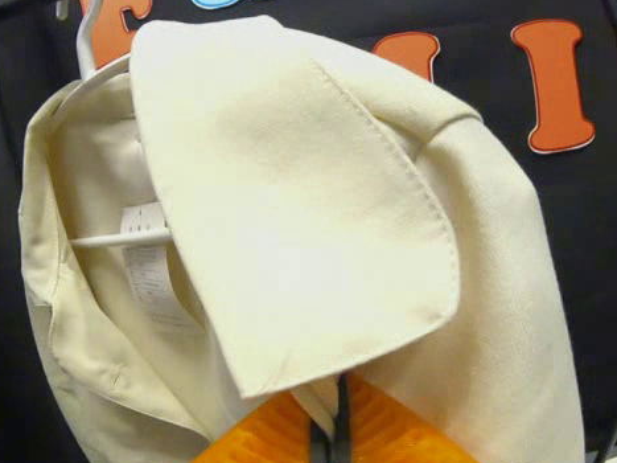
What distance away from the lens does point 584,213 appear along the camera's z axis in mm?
786

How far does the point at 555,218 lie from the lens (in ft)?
2.62

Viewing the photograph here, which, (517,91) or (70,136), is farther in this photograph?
(517,91)

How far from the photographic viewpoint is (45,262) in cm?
23.2

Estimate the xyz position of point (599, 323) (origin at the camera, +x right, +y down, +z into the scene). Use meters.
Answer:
(0.730, 0.291, 0.865)

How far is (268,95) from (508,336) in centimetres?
12.2

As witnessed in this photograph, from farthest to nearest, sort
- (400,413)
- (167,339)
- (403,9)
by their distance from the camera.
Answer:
(403,9)
(167,339)
(400,413)

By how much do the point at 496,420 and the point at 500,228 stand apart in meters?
0.08

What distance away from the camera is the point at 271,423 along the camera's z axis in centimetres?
11.5

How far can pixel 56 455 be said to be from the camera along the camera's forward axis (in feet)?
3.18

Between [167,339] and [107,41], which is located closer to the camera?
[167,339]

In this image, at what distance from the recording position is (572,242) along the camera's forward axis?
810mm

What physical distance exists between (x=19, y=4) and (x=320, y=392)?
0.989 feet

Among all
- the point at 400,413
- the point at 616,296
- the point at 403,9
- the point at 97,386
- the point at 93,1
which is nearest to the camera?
the point at 400,413

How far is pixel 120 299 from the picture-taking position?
253 mm

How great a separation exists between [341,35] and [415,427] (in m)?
0.82

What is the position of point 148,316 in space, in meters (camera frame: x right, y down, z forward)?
(-0.101, 0.063, 0.248)

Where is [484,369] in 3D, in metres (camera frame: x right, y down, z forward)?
(0.058, 0.055, 0.127)

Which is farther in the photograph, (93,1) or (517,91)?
(517,91)

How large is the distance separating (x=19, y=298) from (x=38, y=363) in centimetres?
23.1

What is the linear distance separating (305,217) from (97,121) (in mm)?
196

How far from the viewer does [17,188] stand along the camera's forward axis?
0.98m

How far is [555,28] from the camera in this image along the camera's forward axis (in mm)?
669
